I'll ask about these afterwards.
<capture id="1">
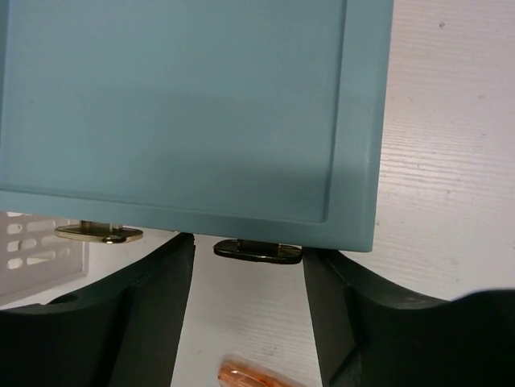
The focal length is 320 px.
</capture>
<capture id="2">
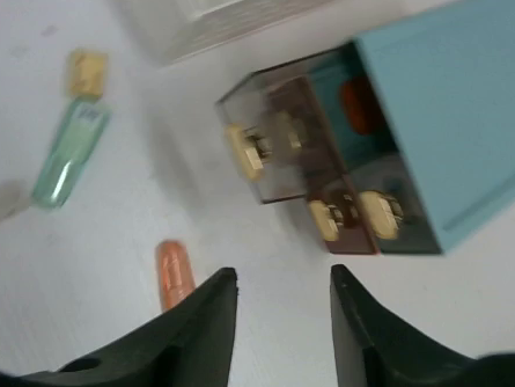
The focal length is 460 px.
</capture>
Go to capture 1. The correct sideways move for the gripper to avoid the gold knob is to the right.
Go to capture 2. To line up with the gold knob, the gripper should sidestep right.
